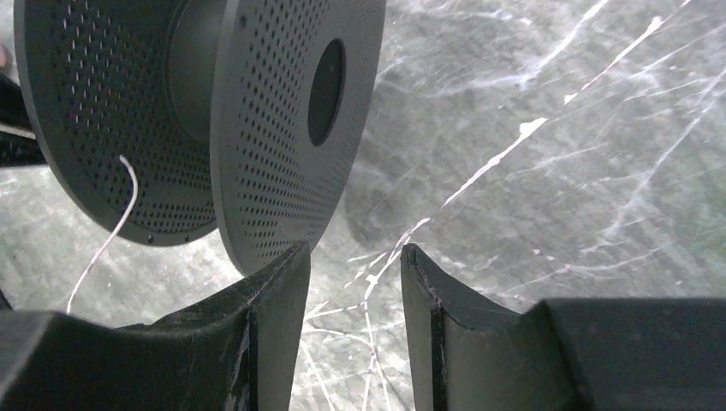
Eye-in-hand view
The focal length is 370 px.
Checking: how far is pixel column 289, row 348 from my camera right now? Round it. Roughly 11 centimeters.
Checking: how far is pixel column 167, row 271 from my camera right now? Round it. Roughly 30 centimeters.
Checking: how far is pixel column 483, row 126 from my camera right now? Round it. Roughly 28 centimeters.
